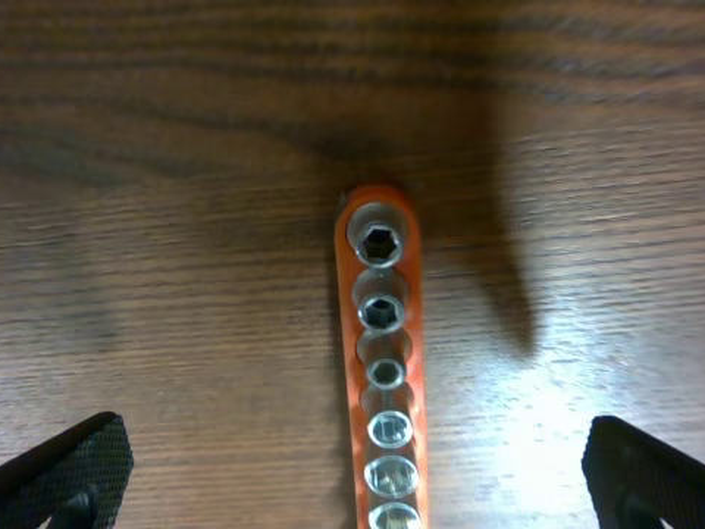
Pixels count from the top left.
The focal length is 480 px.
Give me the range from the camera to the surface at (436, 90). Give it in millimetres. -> 95 millimetres.
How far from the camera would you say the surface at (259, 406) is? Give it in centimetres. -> 12.0 centimetres.
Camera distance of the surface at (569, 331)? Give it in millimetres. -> 112 millimetres.
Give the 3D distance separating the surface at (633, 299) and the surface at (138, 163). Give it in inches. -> 4.5 inches.
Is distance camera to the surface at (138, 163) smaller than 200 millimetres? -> Yes.
